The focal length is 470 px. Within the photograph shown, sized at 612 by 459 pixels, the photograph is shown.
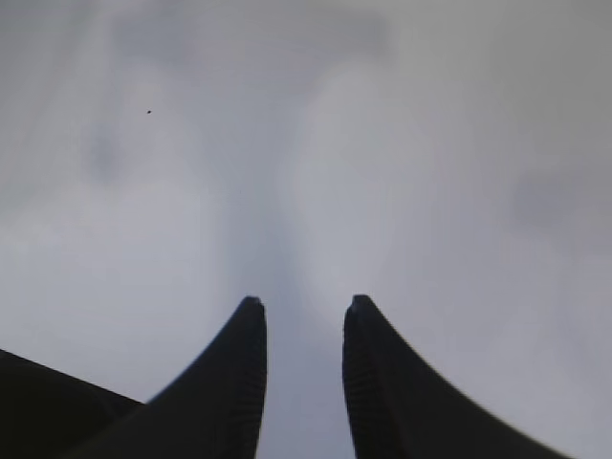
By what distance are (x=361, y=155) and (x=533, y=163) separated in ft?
0.378

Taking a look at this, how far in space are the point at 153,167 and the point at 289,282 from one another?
118mm

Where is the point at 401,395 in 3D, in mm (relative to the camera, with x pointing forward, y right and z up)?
(75, 15, -29)

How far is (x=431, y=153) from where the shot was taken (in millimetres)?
314

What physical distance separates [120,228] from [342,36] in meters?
0.192

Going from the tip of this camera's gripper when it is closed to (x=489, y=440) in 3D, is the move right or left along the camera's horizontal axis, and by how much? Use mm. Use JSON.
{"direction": "right", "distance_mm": 25}

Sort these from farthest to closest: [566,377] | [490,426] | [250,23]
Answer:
[566,377] > [250,23] > [490,426]

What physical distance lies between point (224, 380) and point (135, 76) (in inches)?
10.57

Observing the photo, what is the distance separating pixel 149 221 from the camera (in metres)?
0.313

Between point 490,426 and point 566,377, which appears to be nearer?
point 490,426

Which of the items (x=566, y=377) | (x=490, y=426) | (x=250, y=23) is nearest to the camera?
(x=490, y=426)

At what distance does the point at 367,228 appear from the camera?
31.9cm

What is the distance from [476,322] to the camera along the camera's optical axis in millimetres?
329

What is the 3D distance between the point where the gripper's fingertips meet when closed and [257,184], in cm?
19.9

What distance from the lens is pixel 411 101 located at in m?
0.310

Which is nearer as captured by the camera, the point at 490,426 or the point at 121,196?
the point at 490,426

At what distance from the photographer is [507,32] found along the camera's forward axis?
1.006 ft

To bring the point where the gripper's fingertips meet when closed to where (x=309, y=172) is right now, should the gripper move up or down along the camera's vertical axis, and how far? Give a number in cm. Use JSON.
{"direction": "up", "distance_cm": 5.2}

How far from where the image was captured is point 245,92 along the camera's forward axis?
1.003ft

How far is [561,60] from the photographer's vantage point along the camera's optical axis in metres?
0.310

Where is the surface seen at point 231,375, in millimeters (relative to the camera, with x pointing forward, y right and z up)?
(82, -13, -28)

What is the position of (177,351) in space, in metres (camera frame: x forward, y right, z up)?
(0.323, -0.090, -0.096)

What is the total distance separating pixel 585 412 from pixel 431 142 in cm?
22.5

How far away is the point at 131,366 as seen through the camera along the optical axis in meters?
0.323

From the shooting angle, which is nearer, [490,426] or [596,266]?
[490,426]

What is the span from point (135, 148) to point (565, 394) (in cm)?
34.3

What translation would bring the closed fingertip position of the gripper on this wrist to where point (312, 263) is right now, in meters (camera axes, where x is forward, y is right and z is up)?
(0.199, 0.004, -0.010)
